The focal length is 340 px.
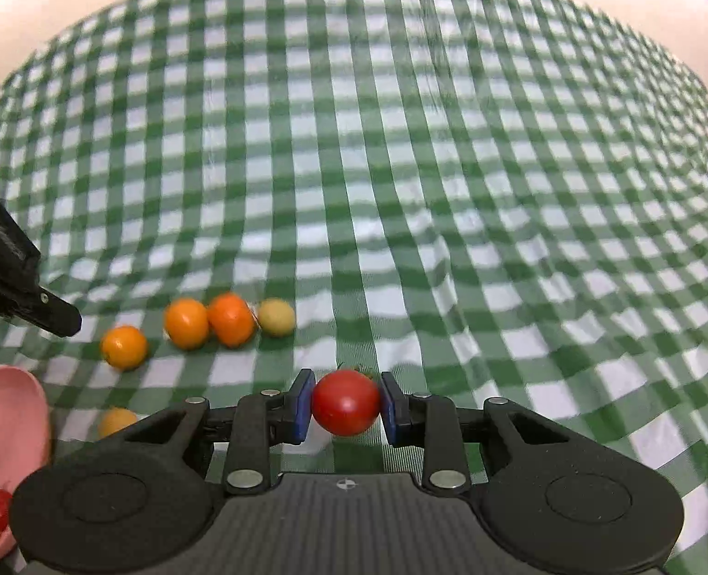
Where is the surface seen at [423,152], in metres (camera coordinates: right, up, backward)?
(0.090, 0.174, -0.415)

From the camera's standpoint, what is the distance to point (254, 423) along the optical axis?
0.078 meters

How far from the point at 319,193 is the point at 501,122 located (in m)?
0.279

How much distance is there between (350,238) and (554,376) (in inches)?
9.34

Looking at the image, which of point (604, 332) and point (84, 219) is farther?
point (84, 219)

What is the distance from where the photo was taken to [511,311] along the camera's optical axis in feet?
0.857

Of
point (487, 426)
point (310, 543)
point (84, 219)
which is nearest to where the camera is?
point (310, 543)

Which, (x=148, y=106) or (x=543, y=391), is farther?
(x=148, y=106)

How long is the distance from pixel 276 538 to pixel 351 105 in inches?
18.76

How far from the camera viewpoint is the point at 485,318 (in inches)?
10.15

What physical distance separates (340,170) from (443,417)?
0.377m

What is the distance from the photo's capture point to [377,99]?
1.390ft

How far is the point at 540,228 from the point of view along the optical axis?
1.118ft

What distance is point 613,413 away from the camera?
0.160m

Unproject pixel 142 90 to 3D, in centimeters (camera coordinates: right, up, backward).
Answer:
(-30.7, 29.2, -37.3)

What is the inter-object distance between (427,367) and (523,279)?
5.55 inches

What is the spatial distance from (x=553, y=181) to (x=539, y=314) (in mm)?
232

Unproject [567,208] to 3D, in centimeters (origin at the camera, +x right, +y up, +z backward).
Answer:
(26.3, 9.9, -35.8)

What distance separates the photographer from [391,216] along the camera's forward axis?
0.380 m

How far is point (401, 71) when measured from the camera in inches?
16.66

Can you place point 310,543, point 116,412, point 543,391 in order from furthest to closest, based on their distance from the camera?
point 543,391, point 116,412, point 310,543

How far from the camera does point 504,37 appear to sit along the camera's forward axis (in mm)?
419

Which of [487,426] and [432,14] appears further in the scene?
[432,14]
